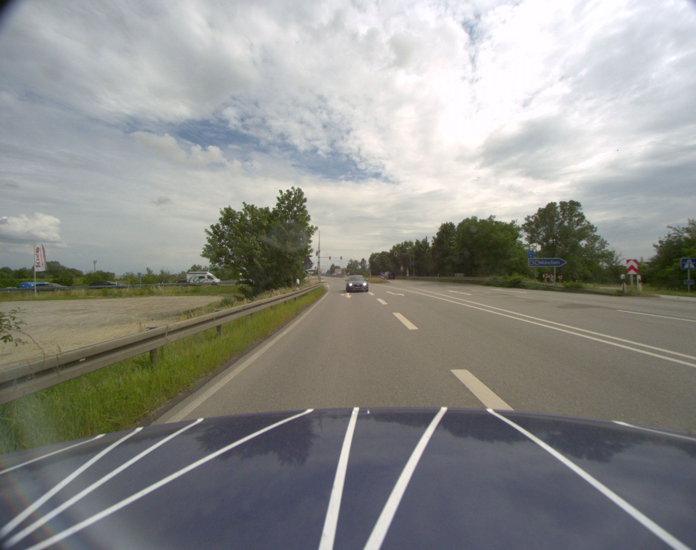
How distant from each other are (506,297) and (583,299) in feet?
11.3

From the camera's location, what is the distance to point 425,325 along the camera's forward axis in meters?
7.99

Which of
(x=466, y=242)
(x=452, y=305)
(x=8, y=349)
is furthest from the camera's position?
(x=466, y=242)

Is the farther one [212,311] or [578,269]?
[578,269]

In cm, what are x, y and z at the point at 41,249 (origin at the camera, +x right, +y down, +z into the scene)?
(-4274, -354, 3778)

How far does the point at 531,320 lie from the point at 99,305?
38104 mm

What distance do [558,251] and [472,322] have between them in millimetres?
59654

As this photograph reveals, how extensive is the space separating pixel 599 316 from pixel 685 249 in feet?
118

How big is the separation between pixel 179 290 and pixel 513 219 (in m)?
48.3

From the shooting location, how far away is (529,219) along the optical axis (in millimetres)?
54942

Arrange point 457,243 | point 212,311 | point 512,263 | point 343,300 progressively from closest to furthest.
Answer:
point 343,300, point 212,311, point 512,263, point 457,243

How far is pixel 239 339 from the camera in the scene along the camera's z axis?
6.45 m

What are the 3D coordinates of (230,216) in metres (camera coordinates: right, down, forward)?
(-9.12, -4.56, 20.53)

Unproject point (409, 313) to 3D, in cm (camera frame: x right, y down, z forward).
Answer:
(250, 154, 1031)

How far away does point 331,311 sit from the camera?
1190cm

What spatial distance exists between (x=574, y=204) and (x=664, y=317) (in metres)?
58.8

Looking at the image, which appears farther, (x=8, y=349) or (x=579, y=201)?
(x=579, y=201)

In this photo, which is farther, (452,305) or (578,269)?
(578,269)

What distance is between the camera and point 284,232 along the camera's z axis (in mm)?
22663

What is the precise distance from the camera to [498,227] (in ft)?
93.7

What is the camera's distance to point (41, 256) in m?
37.8

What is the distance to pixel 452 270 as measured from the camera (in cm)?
4070

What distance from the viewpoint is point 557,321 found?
7.88m
